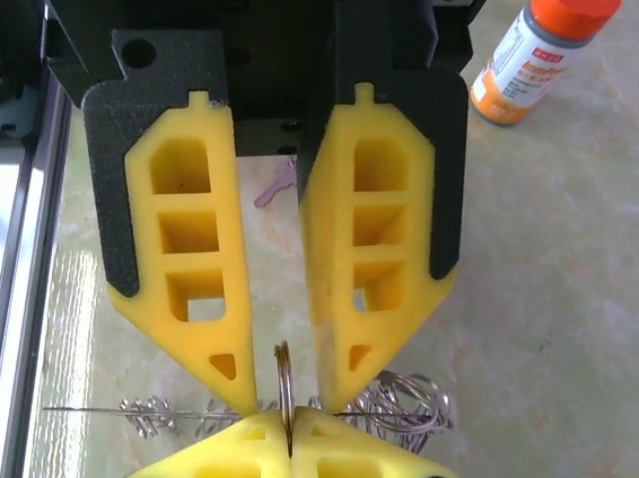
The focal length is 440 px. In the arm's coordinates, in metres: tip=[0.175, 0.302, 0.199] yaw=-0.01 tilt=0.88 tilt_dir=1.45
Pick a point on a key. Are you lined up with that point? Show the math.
Key: pixel (276, 186)
Spot straight below the gripper: (252, 453)
Error right in the image ≈ 0.017 m
Error up in the image ≈ 0.185 m
Image right, in the arm's axes = (cos(yaw), sin(yaw)) = (cos(-0.01), sin(-0.01)) = (1.000, -0.010)
Image up, in the arm's axes = (-sin(yaw), cos(yaw)) = (0.010, 1.000)
Move = error right × image right + error up × image up = 0.017 × (1.000, -0.010) + 0.185 × (0.010, 1.000) = (0.019, 0.185) m
Goal = tip + move = (0.175, 0.302) + (0.019, 0.185) = (0.194, 0.487) m
Distance to move = √(0.019² + 0.185²) = 0.186 m
Lined up (within 0.02 m)? 0.186 ≥ 0.02, so no
